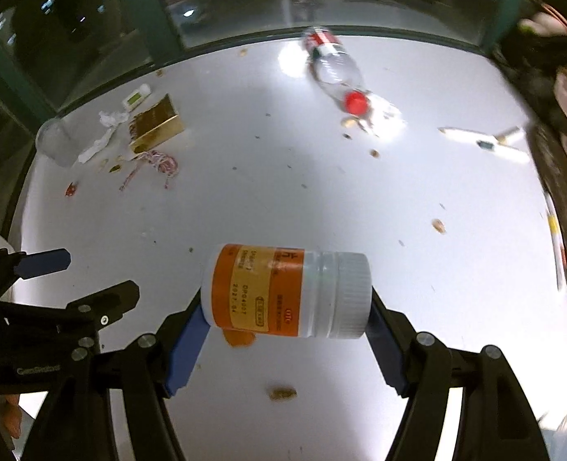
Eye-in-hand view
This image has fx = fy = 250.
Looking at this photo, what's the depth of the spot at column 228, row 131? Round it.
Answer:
34 centimetres.
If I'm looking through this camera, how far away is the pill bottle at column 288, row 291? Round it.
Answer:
9 centimetres.
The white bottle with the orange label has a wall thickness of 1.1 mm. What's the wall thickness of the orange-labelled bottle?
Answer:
1.1 mm
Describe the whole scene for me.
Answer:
A black gripper with blue pads holds a white bottle with an orange and yellow label on its side. Behind it, a white surface is strewn with litter, including a clear bottle with a red cap, a small gold-coloured box, a clear cup and crumpled scraps. Dark glass-like panels with a greenish frame run along the back.
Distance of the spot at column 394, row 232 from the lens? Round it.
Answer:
26 centimetres.
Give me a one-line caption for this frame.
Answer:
A black robotic gripper holds a white bottle with an orange label sideways above a white surface littered with small trash.
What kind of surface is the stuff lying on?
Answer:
It's lying on a smooth white surface with scattered debris and stains.
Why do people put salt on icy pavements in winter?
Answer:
Salt lowers the freezing point of water, so the ice melts and the pavement gets less slippery.
